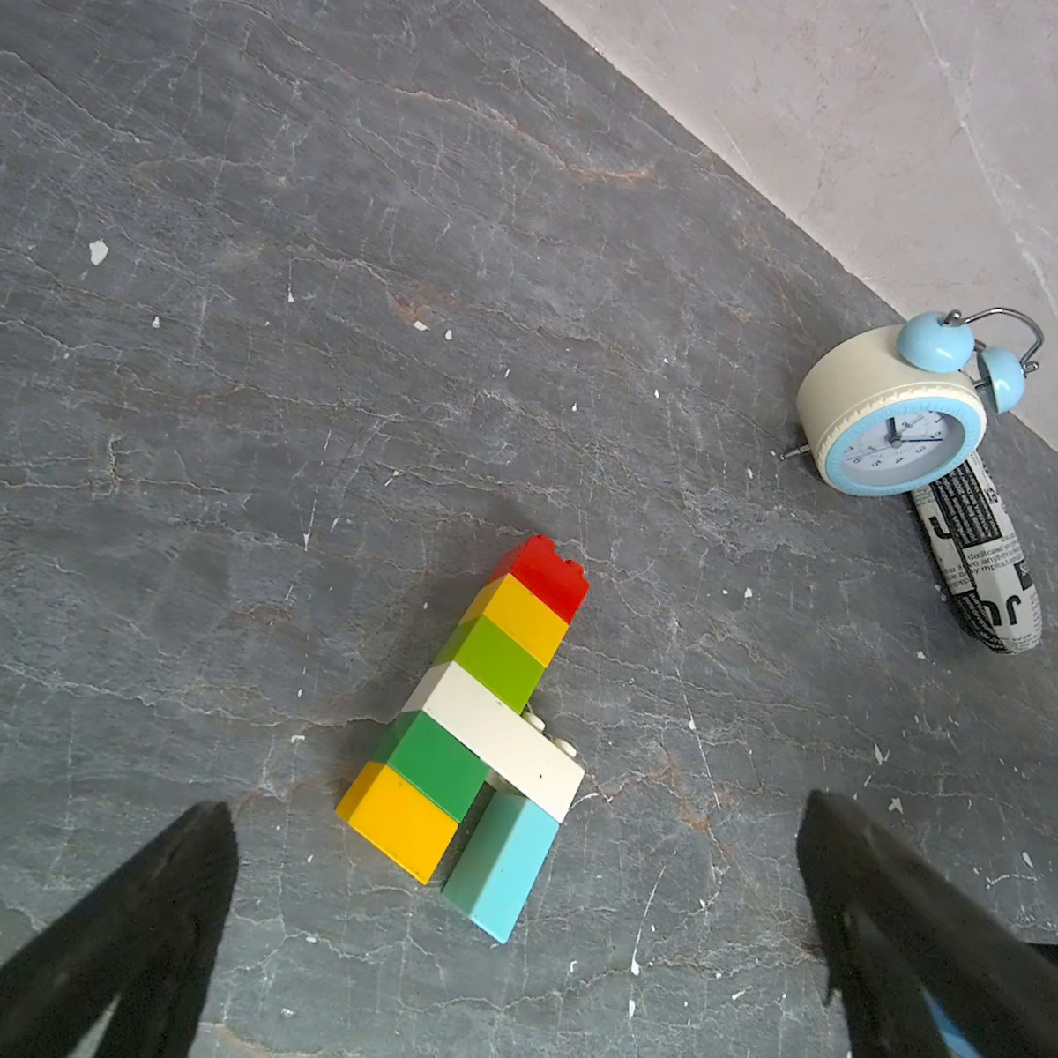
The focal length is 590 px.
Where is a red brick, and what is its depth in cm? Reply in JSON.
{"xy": [550, 576], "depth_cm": 23.9}
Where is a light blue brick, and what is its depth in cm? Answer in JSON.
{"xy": [502, 865], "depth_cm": 19.8}
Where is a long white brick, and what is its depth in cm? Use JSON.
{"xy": [500, 737], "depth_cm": 21.0}
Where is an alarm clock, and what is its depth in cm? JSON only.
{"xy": [892, 430], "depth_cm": 32.8}
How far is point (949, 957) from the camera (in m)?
0.066
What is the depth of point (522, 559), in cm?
23.6
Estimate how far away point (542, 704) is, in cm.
25.4
